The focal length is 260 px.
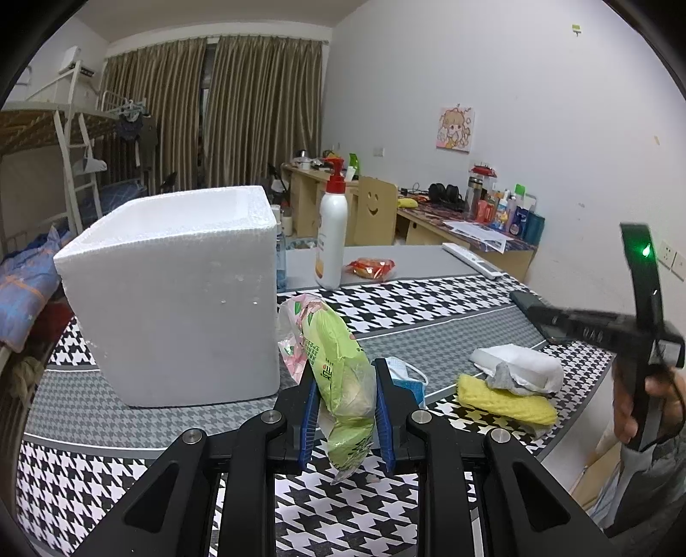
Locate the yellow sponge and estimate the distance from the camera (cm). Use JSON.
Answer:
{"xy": [506, 403], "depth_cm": 20.5}

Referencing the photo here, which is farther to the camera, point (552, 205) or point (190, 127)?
point (190, 127)

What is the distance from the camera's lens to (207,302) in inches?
6.16

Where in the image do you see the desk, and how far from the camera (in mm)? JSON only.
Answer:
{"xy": [429, 339], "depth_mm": 333}

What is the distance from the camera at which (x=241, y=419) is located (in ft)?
0.665

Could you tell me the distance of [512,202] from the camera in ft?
3.414

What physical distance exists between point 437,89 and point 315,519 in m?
2.084

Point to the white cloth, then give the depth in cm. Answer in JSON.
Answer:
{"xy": [521, 369], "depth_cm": 23.0}

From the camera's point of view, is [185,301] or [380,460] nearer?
[185,301]

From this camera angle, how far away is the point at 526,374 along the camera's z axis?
8.81 inches

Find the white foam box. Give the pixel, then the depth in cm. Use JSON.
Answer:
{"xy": [172, 296], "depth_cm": 14.4}

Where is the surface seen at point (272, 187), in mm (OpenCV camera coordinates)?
(-879, -1329, 2884)

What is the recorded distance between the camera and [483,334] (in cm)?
35.1

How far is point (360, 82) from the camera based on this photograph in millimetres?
2118

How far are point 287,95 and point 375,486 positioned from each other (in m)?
4.026

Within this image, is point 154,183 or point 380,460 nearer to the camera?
point 380,460

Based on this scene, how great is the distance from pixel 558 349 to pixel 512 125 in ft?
4.173

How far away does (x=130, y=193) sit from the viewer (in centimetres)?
218.0

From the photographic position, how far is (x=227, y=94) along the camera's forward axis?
244.8 centimetres

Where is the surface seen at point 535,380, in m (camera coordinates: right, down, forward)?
(0.202, 0.088, 0.218)
